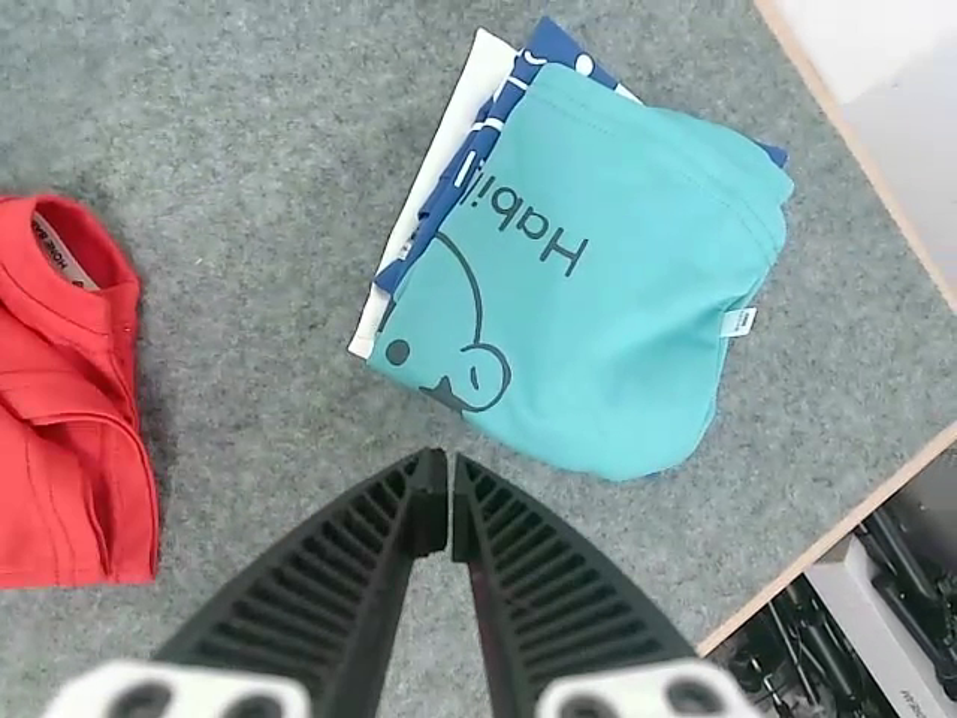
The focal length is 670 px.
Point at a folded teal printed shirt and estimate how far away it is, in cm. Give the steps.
Pixel: (598, 286)
Edge pixels: (515, 447), (654, 108)
Span in pixels = √((654 − 515)² + (447 − 108)²) = 366 px
Real span ≈ 16.0 cm
Depth = focal length × real span ÷ span in pixels = 670 × 16.0 ÷ 366 = 29.3 cm
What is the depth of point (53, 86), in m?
0.299
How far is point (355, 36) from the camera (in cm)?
33.3
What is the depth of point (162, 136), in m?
0.308
